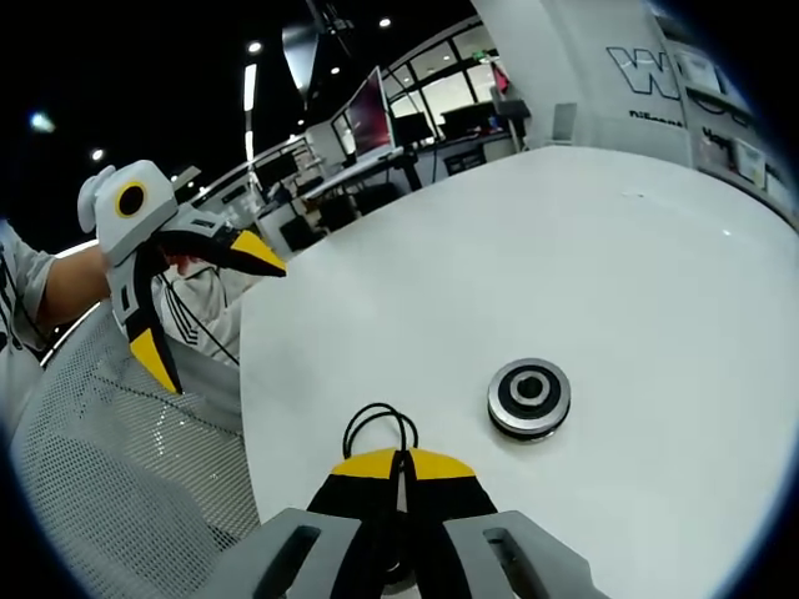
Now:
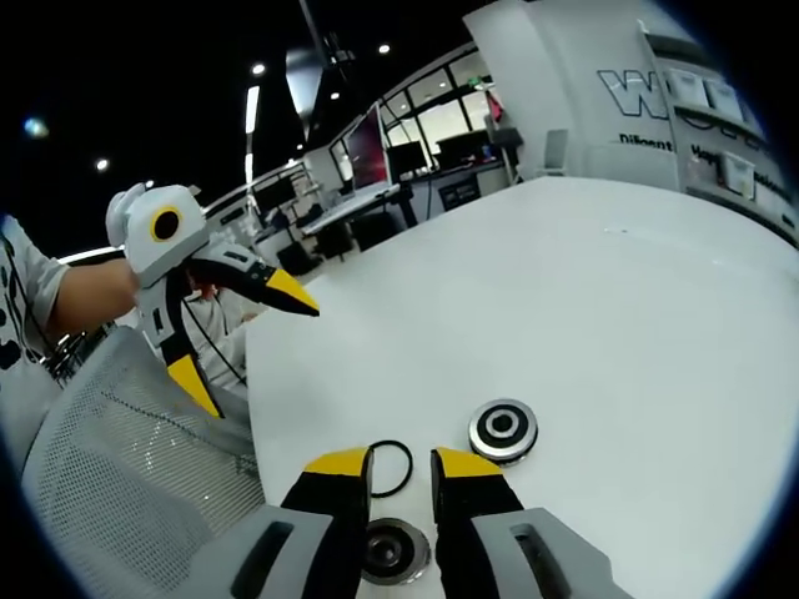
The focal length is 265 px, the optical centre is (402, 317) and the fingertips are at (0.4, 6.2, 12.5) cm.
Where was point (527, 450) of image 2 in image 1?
[558, 422]
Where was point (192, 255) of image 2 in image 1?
[161, 227]
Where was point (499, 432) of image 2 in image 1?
[527, 398]
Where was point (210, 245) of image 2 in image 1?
[178, 215]
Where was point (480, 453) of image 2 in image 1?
[502, 426]
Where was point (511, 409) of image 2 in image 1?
[540, 371]
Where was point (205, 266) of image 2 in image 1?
[174, 237]
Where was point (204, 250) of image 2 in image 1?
[172, 221]
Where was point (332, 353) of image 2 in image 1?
[329, 319]
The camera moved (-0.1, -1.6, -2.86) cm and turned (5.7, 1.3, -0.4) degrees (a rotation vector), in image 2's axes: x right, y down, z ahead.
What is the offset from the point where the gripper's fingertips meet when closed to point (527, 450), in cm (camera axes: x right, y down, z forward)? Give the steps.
In image 1: (558, 422)
Lens distortion: too large to triangulate
Depth by eye ≈ 12.6 cm
Right of the camera ≈ 7.2 cm
Down from the camera ≈ 7.6 cm
From the fingertips = (right, down, depth) - fingertips = (7.2, 7.6, 12.6) - (0.4, 6.2, 12.5) = (6.8, 1.4, 0.1) cm
Is that point where the fingertips would close? no
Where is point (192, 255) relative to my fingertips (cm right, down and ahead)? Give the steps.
In image 1: (161, 227)
Lens distortion: too large to triangulate
Depth by eye ≈ 16.9 cm
Right of the camera ≈ -17.9 cm
Down from the camera ≈ -5.4 cm
From the fingertips = (right, down, depth) - fingertips = (-17.9, -5.4, 16.9) - (0.4, 6.2, 12.5) = (-18.3, -11.6, 4.4) cm
Is that point where the fingertips would close? no
